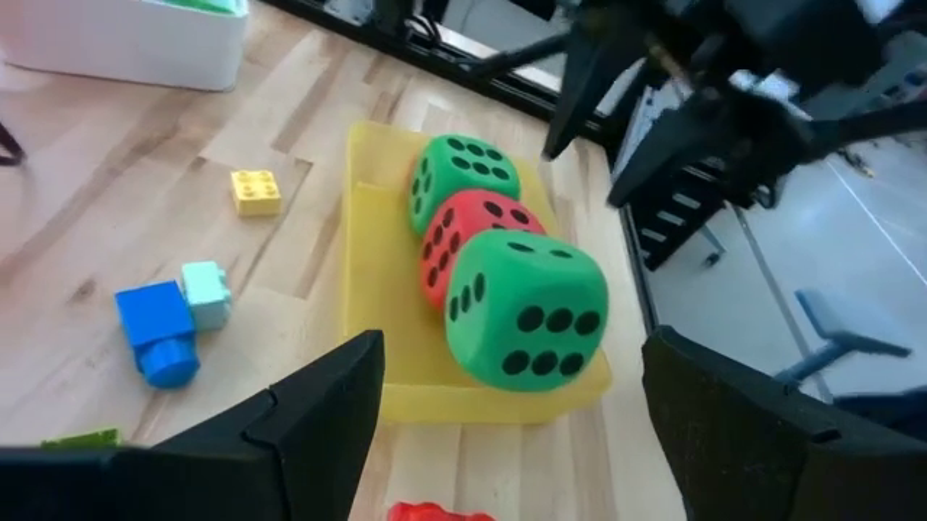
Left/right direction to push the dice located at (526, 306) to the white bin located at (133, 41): left.
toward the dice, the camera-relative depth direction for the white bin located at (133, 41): closer
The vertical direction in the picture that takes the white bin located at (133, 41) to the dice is down.
